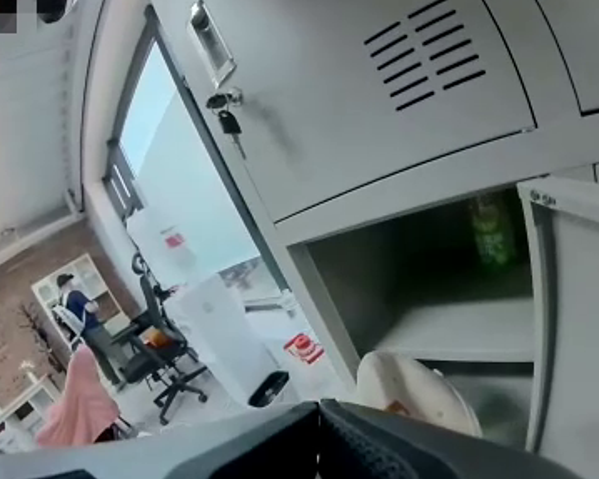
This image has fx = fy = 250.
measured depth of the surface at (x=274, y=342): 1.4 m.
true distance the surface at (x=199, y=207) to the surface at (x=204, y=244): 0.4 m.
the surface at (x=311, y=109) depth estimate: 0.2 m.
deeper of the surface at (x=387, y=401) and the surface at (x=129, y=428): The surface at (x=129, y=428).
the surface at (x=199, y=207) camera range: 1.8 m.
